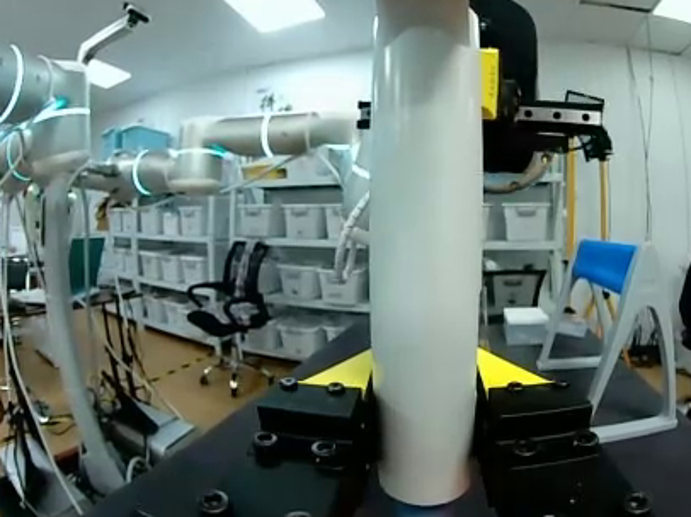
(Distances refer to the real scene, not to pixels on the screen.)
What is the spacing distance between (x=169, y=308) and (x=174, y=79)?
97.31 inches

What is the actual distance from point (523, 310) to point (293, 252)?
7.603ft

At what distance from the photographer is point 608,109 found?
2055mm

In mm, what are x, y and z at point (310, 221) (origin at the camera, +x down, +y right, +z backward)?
(-244, -240, -2441)

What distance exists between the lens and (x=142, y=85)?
11.449 ft

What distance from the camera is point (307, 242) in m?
2.453

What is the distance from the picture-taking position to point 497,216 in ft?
6.898

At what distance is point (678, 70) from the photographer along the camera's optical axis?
1.736 m

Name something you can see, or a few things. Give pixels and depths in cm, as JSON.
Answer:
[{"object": "pipette", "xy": [424, 233], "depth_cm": 9.3}]

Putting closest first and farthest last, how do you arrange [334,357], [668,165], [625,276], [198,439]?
[625,276]
[198,439]
[334,357]
[668,165]

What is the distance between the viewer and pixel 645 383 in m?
0.445

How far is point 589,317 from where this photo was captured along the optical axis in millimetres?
2106

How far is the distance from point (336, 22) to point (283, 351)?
2529 millimetres

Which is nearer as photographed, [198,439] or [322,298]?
[198,439]

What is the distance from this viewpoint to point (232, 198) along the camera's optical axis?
271.2 cm

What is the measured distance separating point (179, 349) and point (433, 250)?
10.691 feet

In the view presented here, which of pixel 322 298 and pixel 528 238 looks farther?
pixel 322 298

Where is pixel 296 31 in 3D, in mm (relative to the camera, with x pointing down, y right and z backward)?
(-1840, -500, -2549)
